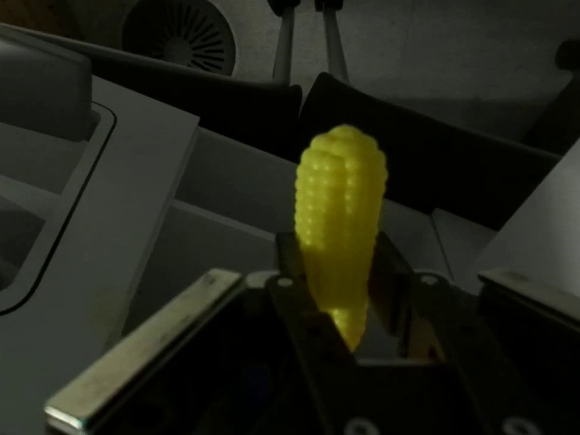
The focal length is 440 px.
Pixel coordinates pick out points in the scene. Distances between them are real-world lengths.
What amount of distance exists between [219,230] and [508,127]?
2.641 ft

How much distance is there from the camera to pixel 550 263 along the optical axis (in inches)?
10.20

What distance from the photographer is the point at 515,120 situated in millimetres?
922

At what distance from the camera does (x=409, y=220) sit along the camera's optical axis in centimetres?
44.0

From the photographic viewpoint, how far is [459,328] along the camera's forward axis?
0.103 m

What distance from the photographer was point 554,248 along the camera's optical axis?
260 mm

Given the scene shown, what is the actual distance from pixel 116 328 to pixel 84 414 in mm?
158

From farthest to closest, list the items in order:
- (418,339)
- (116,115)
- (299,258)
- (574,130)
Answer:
1. (574,130)
2. (116,115)
3. (299,258)
4. (418,339)

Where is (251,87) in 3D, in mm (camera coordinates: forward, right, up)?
(440, -39, 130)

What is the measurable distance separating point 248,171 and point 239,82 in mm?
97

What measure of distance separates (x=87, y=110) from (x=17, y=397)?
0.161 m

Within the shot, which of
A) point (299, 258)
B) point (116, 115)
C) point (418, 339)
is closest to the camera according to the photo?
point (418, 339)

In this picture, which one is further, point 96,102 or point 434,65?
point 434,65

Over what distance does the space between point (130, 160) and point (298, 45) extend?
2.043ft

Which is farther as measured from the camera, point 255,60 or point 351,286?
point 255,60

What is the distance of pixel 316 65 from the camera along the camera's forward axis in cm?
87.7

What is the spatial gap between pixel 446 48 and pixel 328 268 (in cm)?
81.7

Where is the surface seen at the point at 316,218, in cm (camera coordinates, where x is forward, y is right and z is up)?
(15.0, 0.9, 0.0)

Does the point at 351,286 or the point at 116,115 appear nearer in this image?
the point at 351,286

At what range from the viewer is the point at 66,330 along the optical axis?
0.205 m

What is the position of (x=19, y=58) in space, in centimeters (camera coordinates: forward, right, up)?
(22.0, -13.9, 8.2)

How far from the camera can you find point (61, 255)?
0.234 meters

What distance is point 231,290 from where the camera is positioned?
124 millimetres
